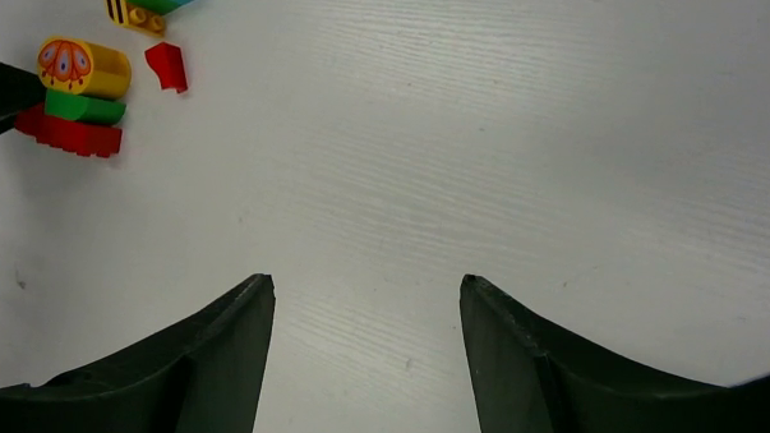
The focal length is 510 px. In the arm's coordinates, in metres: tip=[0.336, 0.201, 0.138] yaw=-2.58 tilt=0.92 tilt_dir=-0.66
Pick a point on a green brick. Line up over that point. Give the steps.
Green brick: pixel (69, 107)
Where the gripper would land: (471, 249)
Gap right in the image ≈ -0.280 m
Gap up in the image ≈ 0.097 m
Image right, in the arm's axes = (cos(yaw), sin(yaw)) = (cos(-2.58), sin(-2.58)) = (-0.846, -0.533)
Image up, in the arm's axes = (-sin(yaw), cos(yaw)) = (0.533, -0.846)
Move = gap right × image right + gap up × image up = -0.280 × (-0.846, -0.533) + 0.097 × (0.533, -0.846) = (0.289, 0.067) m
New position = tip + move = (0.336, 0.201) + (0.289, 0.067) = (0.625, 0.268) m
Distance to move = √(0.289² + 0.067²) = 0.297 m
Lined up before the move (within 0.02 m)? 0.297 ≥ 0.02, so no
